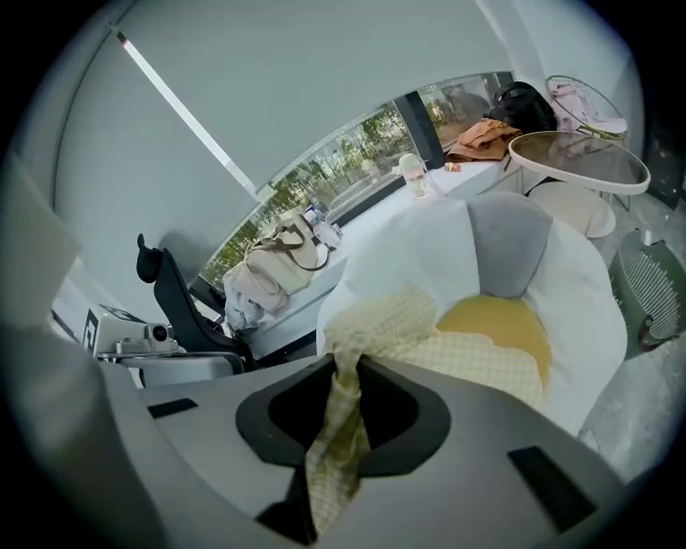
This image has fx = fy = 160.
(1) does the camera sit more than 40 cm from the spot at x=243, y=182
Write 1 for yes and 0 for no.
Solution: 1
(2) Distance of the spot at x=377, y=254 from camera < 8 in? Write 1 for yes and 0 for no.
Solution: 0
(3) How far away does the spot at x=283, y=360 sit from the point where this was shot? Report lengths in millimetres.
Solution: 1003 mm from the camera.
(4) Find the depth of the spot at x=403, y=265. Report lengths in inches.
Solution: It's about 19.7 in away.
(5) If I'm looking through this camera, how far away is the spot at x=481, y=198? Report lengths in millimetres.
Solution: Looks like 392 mm.
